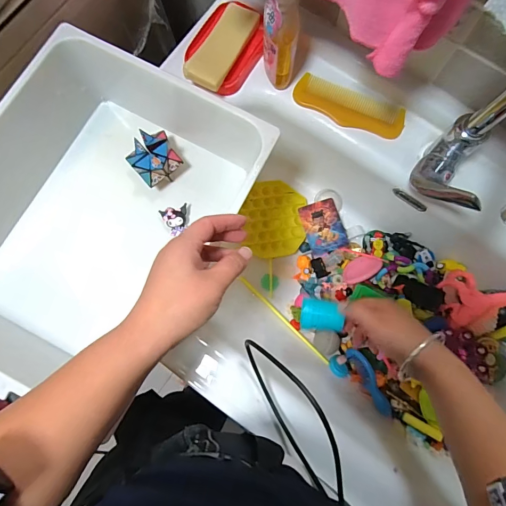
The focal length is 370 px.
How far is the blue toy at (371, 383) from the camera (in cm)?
54.6
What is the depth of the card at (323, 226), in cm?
61.0
